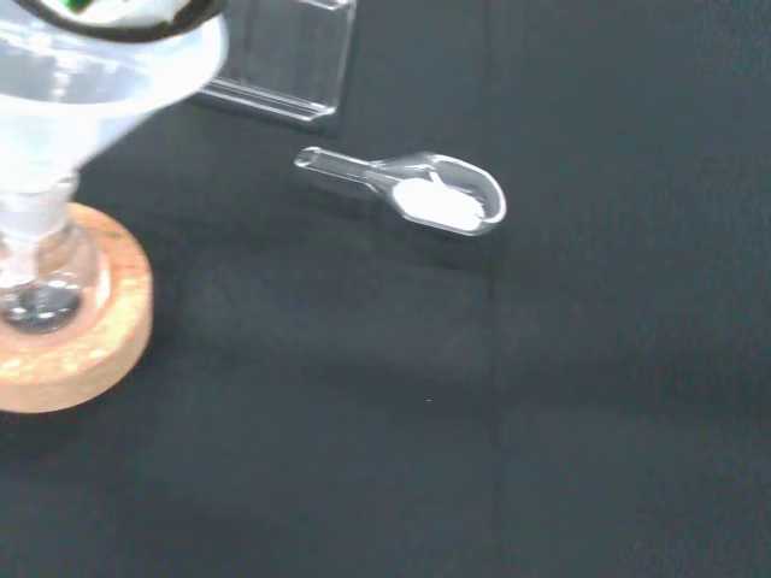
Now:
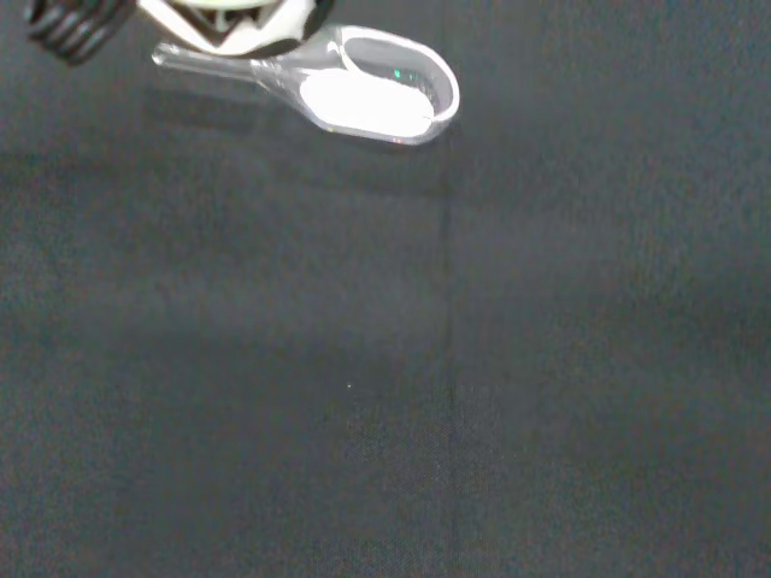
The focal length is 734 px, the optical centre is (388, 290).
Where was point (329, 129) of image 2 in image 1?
[411, 220]
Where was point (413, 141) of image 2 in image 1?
[470, 233]
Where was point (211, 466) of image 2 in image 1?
[341, 445]
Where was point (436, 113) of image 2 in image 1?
[487, 217]
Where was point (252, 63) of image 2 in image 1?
[364, 171]
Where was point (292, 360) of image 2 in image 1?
[390, 379]
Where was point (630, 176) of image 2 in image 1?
[616, 269]
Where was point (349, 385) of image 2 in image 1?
[429, 399]
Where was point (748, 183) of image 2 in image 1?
[697, 280]
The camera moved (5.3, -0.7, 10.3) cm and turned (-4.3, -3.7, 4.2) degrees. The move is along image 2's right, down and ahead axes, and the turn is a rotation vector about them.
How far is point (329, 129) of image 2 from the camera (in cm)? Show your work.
Same point in image 1: (411, 220)
Lens distortion: small
Corrected for the turn = (411, 220) rotated by (4.3, 3.7, -4.2) degrees = (452, 160)
Parallax in x = 452 - 329 = 123 px
Pixels from centre = 452 - 388 = 64 px
Depth = (focal length · move right - pixels from centre · move ahead) / parallax = (734 · 5.3 - 64 · 10.3) / 123 = (3890.2 - 659.2) / 123 = 3231 / 123 = 26.3 cm
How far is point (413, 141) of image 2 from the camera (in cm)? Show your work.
Same point in image 1: (470, 233)
Lens distortion: small
Corrected for the turn = (470, 233) rotated by (4.3, 3.7, -4.2) degrees = (513, 169)
Parallax in x = 513 - 413 = 100 px
Pixels from centre = 513 - 388 = 125 px
Depth = (focal length · move right - pixels from centre · move ahead) / parallax = (734 · 5.3 - 125 · 10.3) / 100 = (3890.2 - 1287.5) / 100 = 2602.7 / 100 = 26.0 cm
